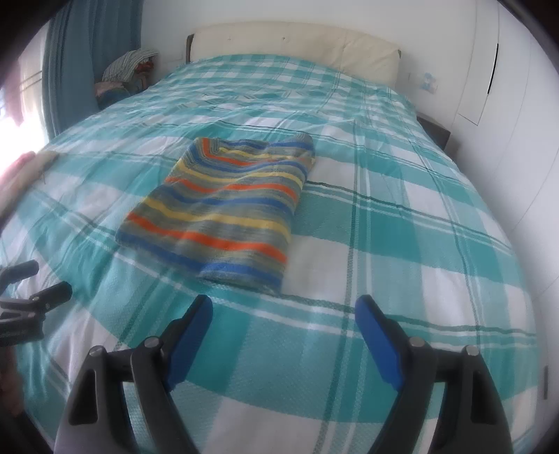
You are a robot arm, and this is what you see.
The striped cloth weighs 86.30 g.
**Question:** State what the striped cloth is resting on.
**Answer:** The striped cloth is lying on top of the bed.

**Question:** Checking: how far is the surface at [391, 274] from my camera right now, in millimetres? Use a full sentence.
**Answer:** The surface at [391, 274] has a depth from the camera of 196 mm.

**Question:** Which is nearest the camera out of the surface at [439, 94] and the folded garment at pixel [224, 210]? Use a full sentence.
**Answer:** The nearer to the camera, of the surface at [439, 94] and the folded garment at pixel [224, 210], is the folded garment at pixel [224, 210].

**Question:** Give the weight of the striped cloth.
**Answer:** 86.30 g

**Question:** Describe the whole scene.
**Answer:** A bed with a teal and white checked cover fills most of a bedroom, with a cream headboard at the far end and a multicoloured striped cloth lying on it. A blue-teal curtain hangs at the left, and the walls are white. Black gripper parts with blue inner surfaces reach in from the bottom, and another dark mechanical part is visible at the left edge.

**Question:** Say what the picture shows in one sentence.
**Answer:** The picture shows a robot gripper facing a folded striped cloth on a bed with a teal and white checked cover.

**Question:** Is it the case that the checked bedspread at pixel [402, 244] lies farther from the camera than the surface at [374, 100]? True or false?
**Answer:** false

